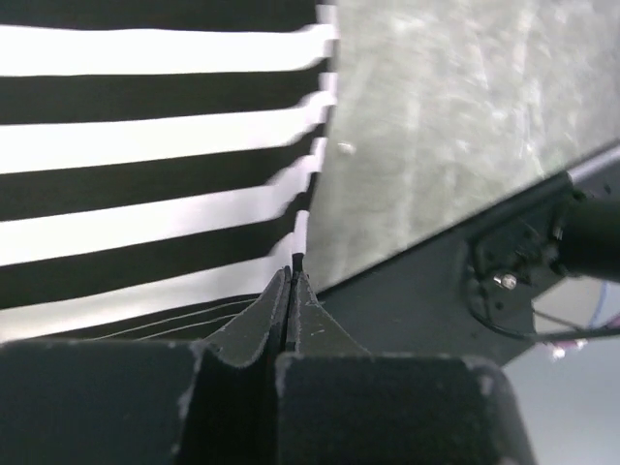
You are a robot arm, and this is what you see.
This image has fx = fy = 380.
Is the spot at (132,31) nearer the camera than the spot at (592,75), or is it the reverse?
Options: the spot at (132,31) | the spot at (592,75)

the spot at (132,31)

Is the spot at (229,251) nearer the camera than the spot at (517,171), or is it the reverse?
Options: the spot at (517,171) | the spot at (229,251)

the spot at (229,251)

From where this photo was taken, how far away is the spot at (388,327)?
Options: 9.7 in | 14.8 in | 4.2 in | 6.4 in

9.7 in

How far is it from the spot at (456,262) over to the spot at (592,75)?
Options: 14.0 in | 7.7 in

7.7 in

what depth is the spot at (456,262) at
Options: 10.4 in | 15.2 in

10.4 in

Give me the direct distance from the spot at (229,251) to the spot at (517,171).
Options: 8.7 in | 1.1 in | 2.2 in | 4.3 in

8.7 in

